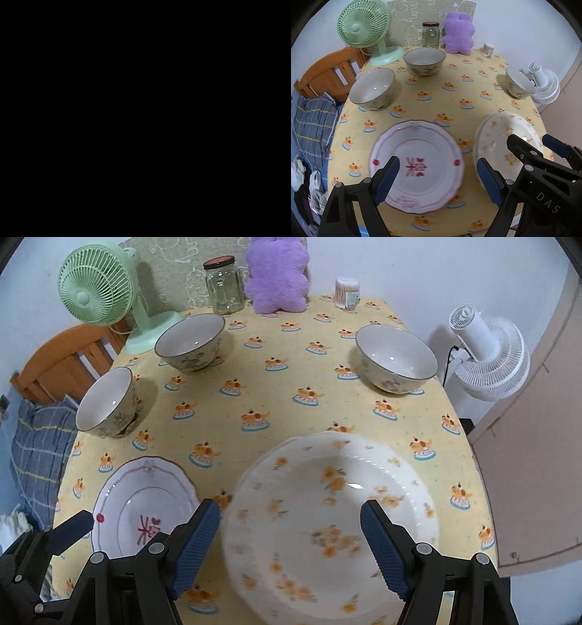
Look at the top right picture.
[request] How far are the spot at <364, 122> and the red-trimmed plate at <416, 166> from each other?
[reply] 17.6 centimetres
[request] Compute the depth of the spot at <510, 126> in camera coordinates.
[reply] 22.6 centimetres
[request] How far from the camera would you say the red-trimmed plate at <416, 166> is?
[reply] 20.4 centimetres
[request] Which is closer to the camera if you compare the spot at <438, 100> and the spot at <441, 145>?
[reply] the spot at <441, 145>
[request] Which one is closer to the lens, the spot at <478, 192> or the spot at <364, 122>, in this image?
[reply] the spot at <478, 192>
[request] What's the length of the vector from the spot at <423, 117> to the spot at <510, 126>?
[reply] 20.8 centimetres
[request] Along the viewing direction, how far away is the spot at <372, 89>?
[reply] 25.8 centimetres
